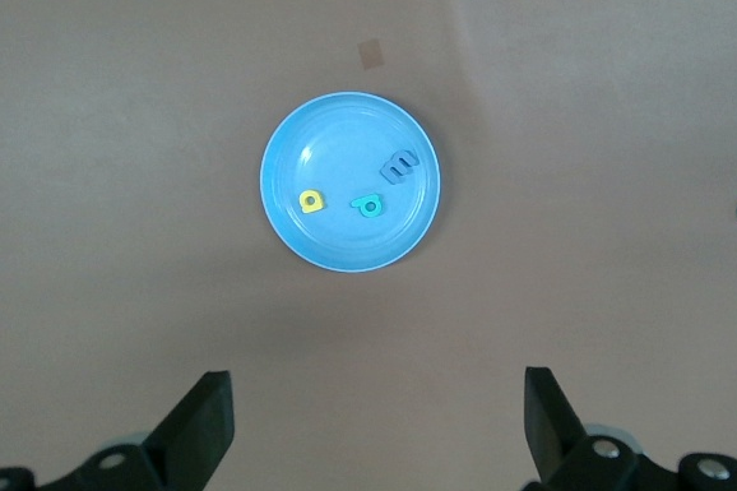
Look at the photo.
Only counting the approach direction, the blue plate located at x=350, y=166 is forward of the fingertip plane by 402 millimetres.
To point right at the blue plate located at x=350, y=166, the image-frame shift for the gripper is up.
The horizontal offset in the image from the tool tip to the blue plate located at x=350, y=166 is 61 millimetres to the left.
